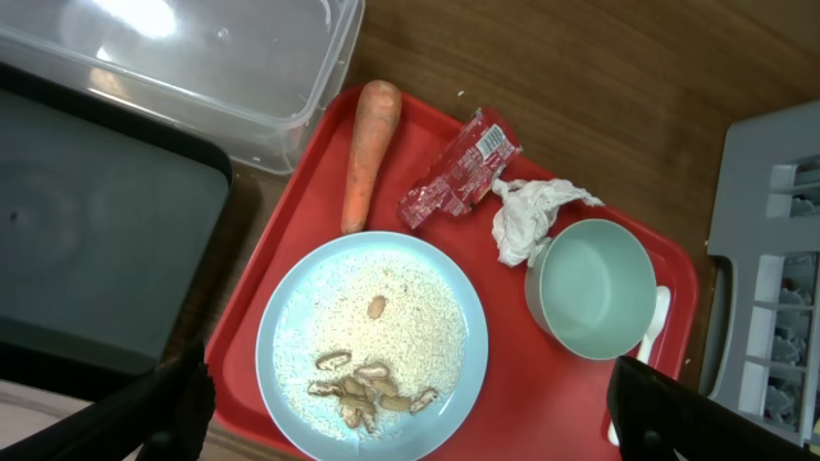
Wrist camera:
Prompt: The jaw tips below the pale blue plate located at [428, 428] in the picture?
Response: No.

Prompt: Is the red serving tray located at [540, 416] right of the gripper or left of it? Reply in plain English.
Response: Confirmed: right.

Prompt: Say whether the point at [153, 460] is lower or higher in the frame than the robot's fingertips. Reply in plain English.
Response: The point at [153, 460] is lower in the frame.

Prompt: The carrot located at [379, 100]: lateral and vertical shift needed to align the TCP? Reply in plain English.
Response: Move 2.4 centimetres to the left and 2.1 centimetres up to align with the carrot located at [379, 100].

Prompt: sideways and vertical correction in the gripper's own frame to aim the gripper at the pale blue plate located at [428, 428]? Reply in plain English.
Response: To center the pale blue plate located at [428, 428] on the tool axis, the gripper moves 1.5 centimetres to the right and 22.3 centimetres down.

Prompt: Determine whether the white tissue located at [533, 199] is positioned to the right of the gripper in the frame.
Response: yes

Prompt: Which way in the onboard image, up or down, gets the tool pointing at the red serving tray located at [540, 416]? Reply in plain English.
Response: Shift down.

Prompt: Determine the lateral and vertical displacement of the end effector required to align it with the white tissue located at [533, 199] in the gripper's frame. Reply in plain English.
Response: The in-plane displacement from the gripper axis to the white tissue located at [533, 199] amounts to 10.8 centimetres to the right and 6.3 centimetres down.

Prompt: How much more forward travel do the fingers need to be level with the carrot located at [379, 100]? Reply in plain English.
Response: It's 27.2 centimetres.

